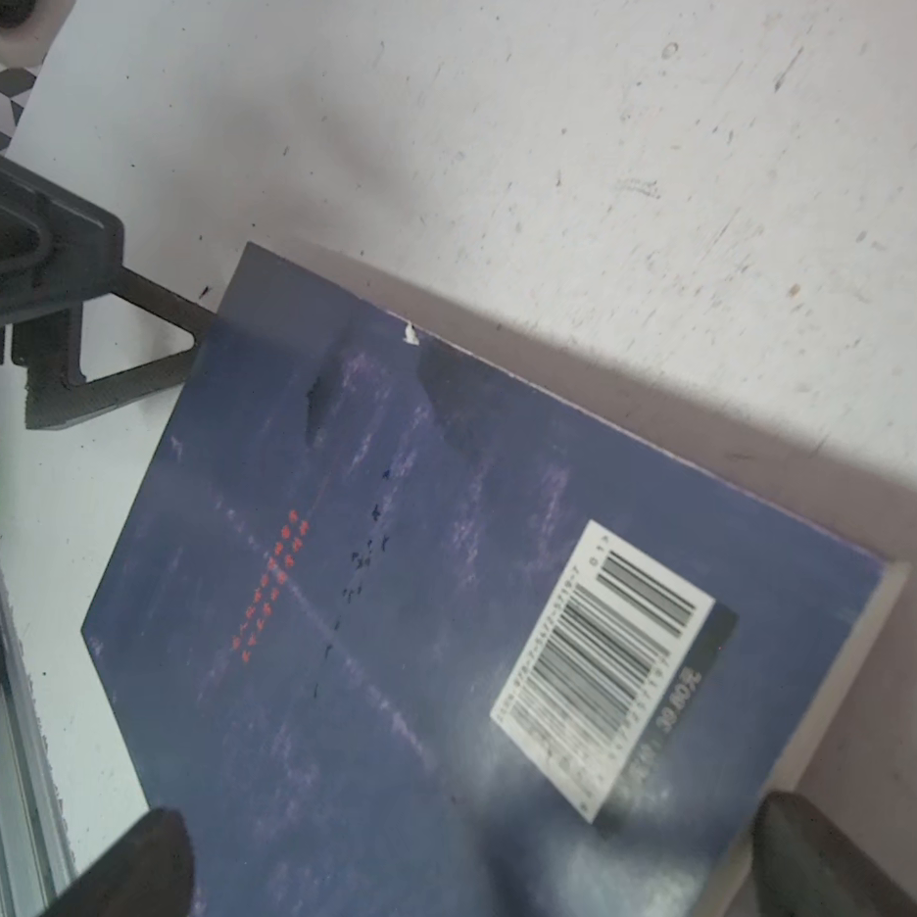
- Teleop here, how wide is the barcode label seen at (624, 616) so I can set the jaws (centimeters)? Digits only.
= 2.3
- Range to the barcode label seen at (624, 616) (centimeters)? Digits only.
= 10.8
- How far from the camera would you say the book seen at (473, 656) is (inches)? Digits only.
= 4.9
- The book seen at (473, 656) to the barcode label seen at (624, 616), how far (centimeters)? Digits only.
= 3.1
